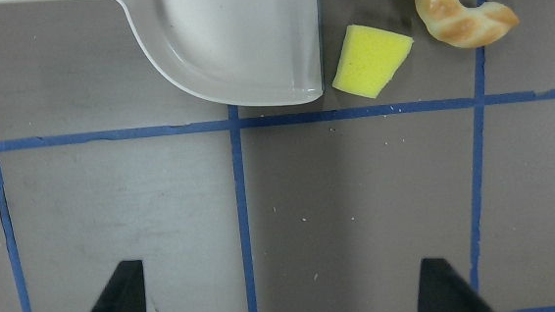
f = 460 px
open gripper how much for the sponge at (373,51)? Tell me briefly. My estimate is 5.1 cm.
